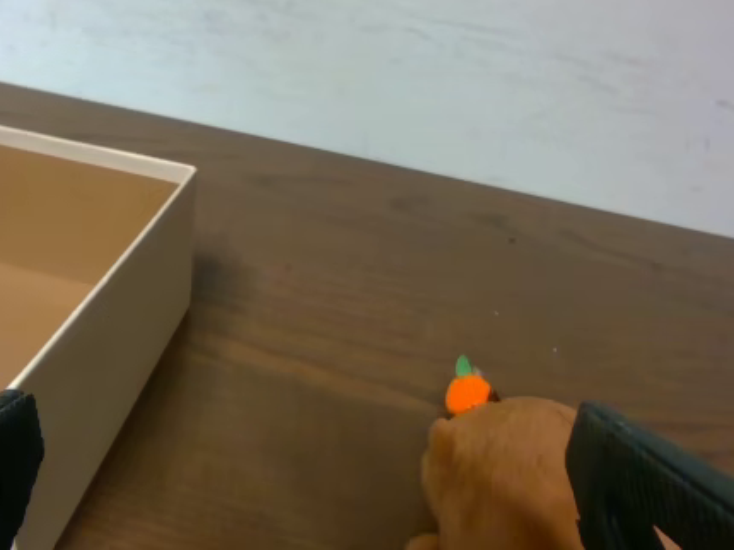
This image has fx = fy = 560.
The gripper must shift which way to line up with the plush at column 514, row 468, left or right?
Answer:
right
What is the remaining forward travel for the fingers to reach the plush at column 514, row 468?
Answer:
80mm
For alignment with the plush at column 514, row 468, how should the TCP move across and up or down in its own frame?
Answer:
right 81mm, then down 92mm
